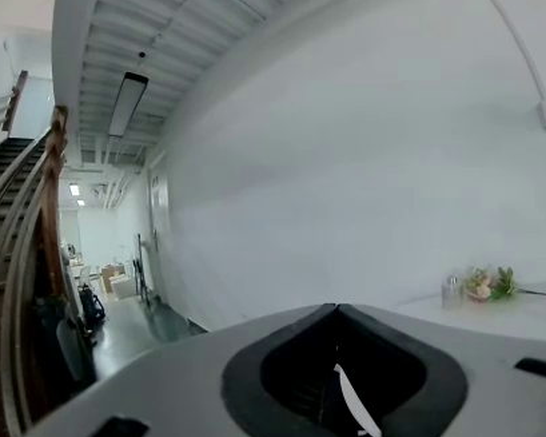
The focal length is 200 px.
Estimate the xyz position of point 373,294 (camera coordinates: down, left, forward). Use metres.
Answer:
(0.329, -0.401, 0.744)

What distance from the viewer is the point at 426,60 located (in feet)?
1.598

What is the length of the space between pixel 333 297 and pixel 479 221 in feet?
2.302

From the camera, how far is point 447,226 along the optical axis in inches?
20.30

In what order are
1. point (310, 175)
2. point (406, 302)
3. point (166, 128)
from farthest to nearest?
point (166, 128) > point (310, 175) > point (406, 302)

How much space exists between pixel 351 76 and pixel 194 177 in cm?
154.7

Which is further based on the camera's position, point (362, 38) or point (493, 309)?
point (362, 38)

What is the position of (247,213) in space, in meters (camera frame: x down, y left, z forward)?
(-0.033, 0.159, 1.295)

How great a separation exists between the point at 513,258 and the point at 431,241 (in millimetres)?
299

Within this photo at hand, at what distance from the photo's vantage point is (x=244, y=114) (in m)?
1.272

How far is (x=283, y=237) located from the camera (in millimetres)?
1086

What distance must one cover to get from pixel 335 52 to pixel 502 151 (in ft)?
2.827

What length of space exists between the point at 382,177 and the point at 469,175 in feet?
1.050

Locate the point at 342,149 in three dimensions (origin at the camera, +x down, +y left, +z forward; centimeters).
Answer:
(-30.1, -28.7, 79.6)

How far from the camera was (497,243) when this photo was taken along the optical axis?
391 mm

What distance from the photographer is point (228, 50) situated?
1.463 metres

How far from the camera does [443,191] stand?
0.517 m

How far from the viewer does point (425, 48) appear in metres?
0.479

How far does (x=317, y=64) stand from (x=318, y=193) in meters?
0.670

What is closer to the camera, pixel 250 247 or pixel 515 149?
pixel 515 149

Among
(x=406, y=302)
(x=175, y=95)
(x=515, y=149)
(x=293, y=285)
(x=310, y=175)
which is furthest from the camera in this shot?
(x=175, y=95)

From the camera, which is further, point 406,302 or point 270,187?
point 270,187

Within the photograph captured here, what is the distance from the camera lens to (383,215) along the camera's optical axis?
2.261 feet
